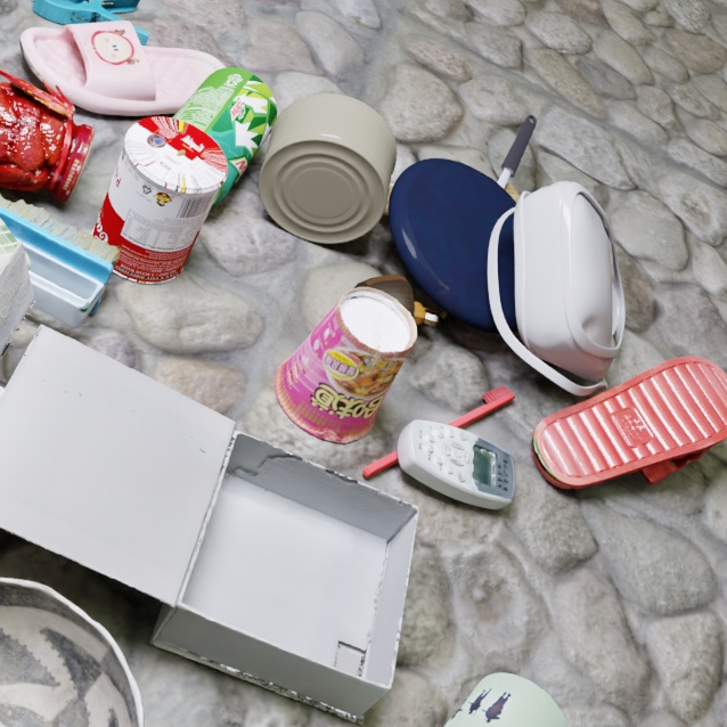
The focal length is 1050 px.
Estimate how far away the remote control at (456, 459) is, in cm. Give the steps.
Edge pixels: (397, 439), (515, 487)
Actual size across the line of sight ≈ 11.0 cm
Apparent size = √((515 - 397)² + (487 - 439)²) = 127 px
Distance from the camera = focal length · actual size / apparent size = 1050 · 11.0 / 127 = 90.9 cm
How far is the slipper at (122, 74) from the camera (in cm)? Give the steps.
Edge pixels: (28, 65), (225, 65)
Actual size across the line of sight ≈ 19.8 cm
Apparent size = 225 - 28 = 197 px
Distance from the camera = focal length · actual size / apparent size = 1050 · 19.8 / 197 = 105.5 cm
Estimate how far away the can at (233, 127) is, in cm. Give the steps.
Edge pixels: (234, 67), (215, 203)
Actual size across the line of sight ≈ 13.2 cm
Apparent size = √((234 - 215)² + (203 - 67)²) = 137 px
Distance from the camera = focal length · actual size / apparent size = 1050 · 13.2 / 137 = 101.2 cm
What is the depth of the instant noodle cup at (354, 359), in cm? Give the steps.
Edge pixels: (411, 288), (291, 421)
Actual size across the line of sight ≈ 15.1 cm
Apparent size = √((411 - 291)² + (421 - 288)²) = 179 px
Distance from the camera = focal length · actual size / apparent size = 1050 · 15.1 / 179 = 88.6 cm
